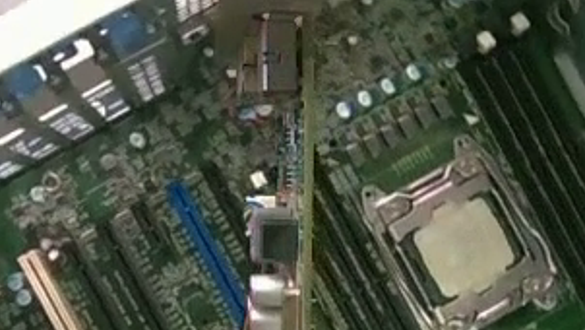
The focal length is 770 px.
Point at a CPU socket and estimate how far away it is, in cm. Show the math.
Position in the image: (467, 257)
Endpoints: (425, 177), (500, 317)
Size in pixels = sqrt((500 - 425)^2 + (317 - 177)^2) = 159 px
Actual size: about 8.2 cm
Depth = focal length * actual size / size in pixels = 770 * 8.2 / 159 = 39.7 cm
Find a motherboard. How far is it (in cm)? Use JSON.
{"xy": [492, 296], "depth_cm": 39.4}
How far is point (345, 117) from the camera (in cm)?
39.2
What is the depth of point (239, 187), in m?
0.396
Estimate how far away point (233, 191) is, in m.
0.396
